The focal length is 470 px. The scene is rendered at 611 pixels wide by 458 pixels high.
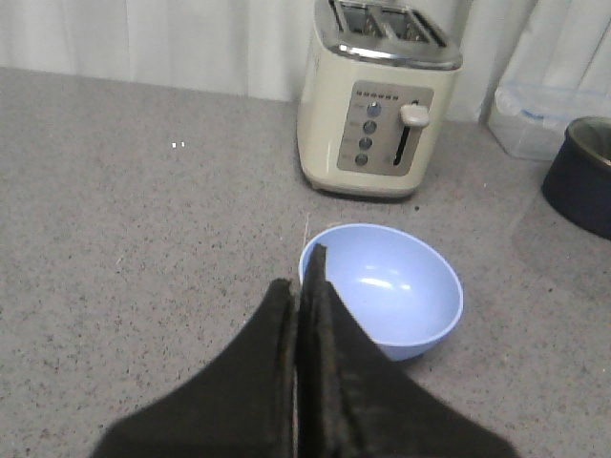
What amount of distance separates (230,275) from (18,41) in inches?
20.71

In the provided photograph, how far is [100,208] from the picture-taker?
1.600 ft

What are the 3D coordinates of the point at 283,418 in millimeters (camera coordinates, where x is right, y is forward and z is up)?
(-3, 63, -28)

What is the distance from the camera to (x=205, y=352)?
37.0 cm

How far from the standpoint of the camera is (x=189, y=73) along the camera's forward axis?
72.7 cm

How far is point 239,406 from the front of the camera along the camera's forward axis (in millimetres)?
62

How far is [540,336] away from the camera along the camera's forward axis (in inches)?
16.86

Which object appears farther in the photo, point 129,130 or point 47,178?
point 129,130

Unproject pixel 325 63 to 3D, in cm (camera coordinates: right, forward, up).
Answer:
(1.9, 47.1, 14.6)

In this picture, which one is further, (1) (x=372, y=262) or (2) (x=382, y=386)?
(1) (x=372, y=262)

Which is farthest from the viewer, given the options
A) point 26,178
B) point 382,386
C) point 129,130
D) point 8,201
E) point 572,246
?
point 129,130

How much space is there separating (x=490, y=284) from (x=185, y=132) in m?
0.420

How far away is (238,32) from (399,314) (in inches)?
19.02

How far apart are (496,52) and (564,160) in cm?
21.6

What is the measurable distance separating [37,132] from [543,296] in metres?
0.604

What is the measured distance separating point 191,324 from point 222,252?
0.090 metres

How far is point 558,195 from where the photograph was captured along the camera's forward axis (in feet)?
1.944

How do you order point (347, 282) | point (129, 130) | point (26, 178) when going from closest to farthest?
point (347, 282), point (26, 178), point (129, 130)

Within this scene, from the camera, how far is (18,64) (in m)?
0.710

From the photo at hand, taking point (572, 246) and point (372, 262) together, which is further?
point (572, 246)

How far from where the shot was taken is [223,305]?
40.9 cm

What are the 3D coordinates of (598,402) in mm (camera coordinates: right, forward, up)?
(234, 381, -154)

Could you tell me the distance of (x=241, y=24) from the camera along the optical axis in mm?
685
